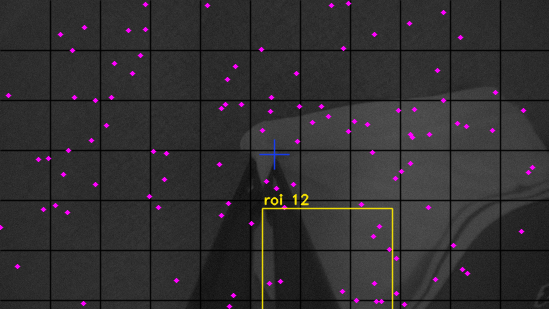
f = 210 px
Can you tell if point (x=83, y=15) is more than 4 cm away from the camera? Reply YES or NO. YES
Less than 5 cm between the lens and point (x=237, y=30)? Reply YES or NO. NO
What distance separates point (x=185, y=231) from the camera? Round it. That's 10 cm.
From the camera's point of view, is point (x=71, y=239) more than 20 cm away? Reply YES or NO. NO
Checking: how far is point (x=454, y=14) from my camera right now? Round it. 8 cm or so.
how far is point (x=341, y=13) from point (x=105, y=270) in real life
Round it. 17 cm or so.
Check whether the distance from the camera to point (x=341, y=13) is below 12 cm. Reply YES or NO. YES
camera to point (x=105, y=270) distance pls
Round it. It's 11 cm away.
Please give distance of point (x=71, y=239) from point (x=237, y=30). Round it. ~13 cm
